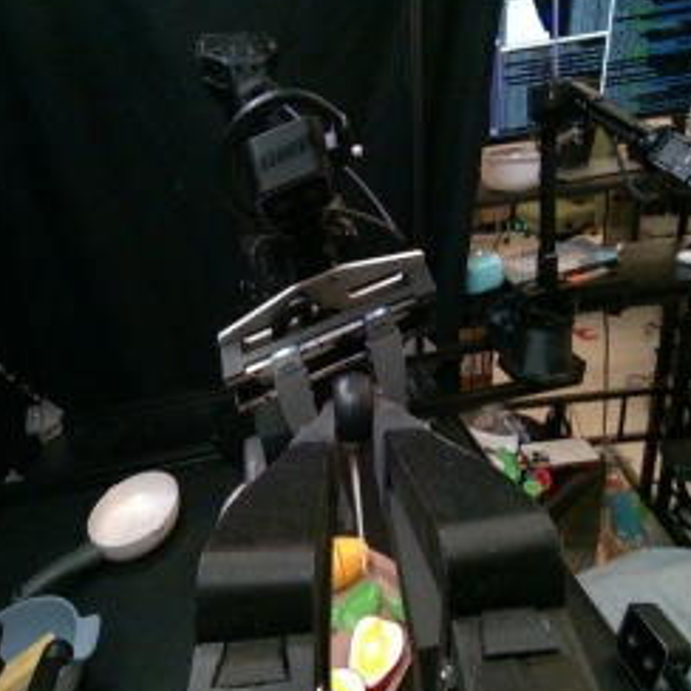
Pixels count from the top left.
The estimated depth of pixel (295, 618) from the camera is 70 millimetres.
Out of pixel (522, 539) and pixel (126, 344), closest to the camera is pixel (522, 539).
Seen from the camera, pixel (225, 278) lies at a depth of 799 millimetres.
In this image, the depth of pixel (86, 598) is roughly 491 millimetres.
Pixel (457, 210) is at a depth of 830 millimetres.
